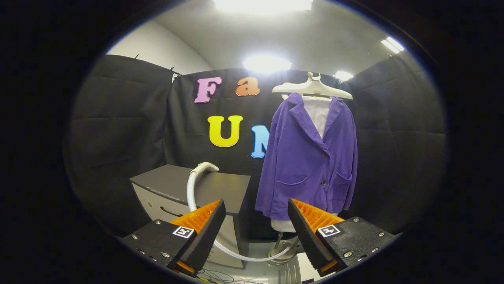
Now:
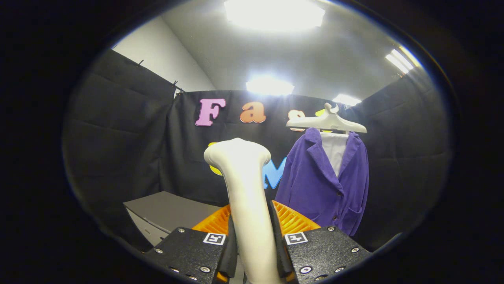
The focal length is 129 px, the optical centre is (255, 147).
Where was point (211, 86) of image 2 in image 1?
[208, 67]
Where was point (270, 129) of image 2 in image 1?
[265, 101]
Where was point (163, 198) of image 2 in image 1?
[166, 170]
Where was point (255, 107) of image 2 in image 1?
[249, 82]
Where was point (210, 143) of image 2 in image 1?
[209, 117]
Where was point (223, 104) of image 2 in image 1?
[219, 81]
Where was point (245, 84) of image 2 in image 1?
[241, 63]
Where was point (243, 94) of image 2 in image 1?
[237, 71]
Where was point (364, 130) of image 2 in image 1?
[349, 96]
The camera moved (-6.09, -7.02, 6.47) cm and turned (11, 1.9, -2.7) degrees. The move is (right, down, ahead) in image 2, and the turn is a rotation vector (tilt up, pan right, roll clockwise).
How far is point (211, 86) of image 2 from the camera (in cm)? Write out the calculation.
Same point in image 1: (208, 67)
Lens distortion: too large to triangulate
Estimated depth ≈ 243.3 cm
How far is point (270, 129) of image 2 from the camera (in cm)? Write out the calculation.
Same point in image 1: (265, 101)
Lens distortion: too large to triangulate
Estimated depth ≈ 103.8 cm
